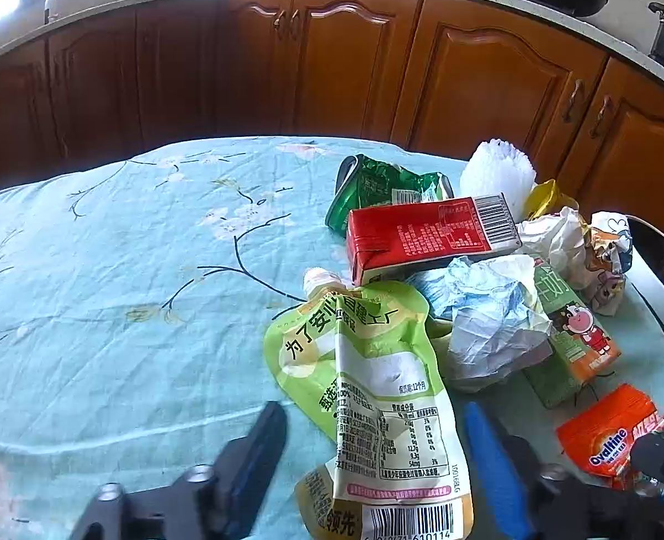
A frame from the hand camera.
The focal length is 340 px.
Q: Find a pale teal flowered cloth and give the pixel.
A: <95, 293>
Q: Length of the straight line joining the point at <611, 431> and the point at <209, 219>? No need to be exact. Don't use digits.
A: thirty-two centimetres
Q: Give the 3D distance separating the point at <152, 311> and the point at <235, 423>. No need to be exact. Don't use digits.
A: ten centimetres
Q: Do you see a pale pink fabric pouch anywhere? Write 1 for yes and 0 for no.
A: 0
